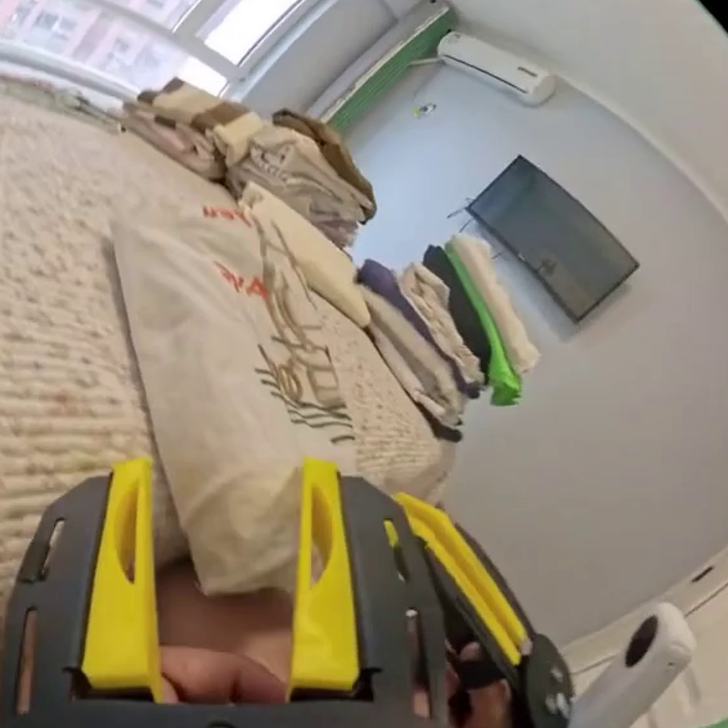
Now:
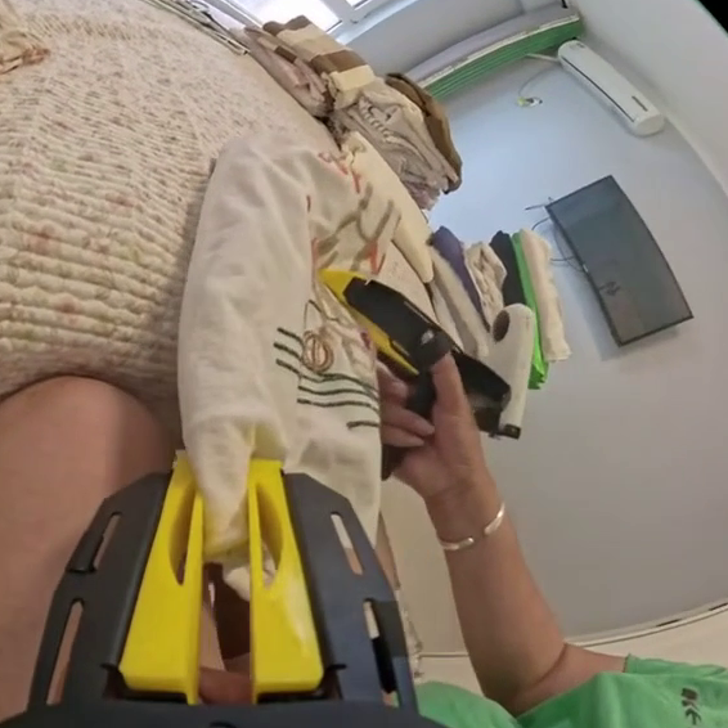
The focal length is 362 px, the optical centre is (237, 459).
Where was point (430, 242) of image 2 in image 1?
[358, 280]
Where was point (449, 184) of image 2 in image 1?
[364, 213]
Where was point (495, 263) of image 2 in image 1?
[434, 281]
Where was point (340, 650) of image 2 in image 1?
on the gripper
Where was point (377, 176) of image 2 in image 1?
[284, 224]
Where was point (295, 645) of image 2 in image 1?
moved
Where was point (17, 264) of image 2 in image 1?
out of view
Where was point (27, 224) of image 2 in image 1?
out of view
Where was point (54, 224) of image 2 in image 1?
out of view
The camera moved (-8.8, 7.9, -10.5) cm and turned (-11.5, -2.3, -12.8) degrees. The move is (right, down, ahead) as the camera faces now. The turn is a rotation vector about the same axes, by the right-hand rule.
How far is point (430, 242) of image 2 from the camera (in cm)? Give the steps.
Match in image 1: (358, 280)
Lens distortion: too large to triangulate
Depth ≈ 78.2 cm
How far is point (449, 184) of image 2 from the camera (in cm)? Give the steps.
Match in image 1: (364, 213)
Lens distortion: too large to triangulate
Depth ≈ 88.8 cm
